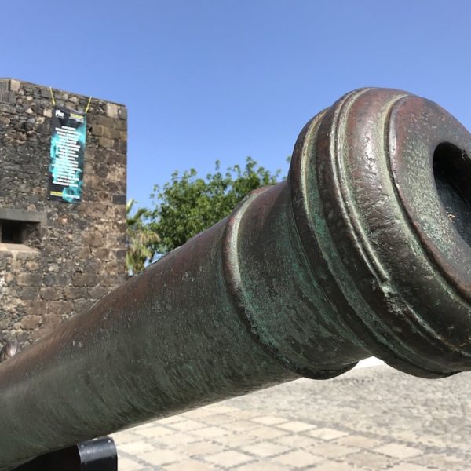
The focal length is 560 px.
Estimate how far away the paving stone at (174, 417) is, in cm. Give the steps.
Edge pixels: (155, 422), (186, 415)
Actual size ≈ 32.7 cm
Size in pixels = √((186 - 155)² + (422 - 415)²) = 32 px
Distance from the camera = focal length × actual size / size in pixels = 560 × 32.7 / 32 = 572.2 cm
